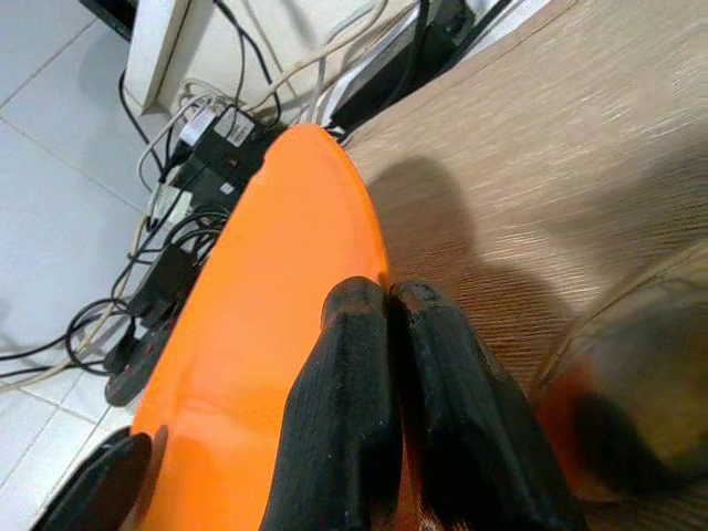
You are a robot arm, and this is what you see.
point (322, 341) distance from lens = 7 cm
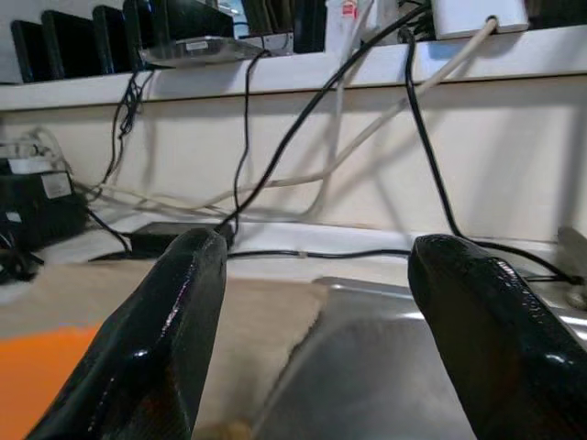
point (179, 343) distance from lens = 6 cm
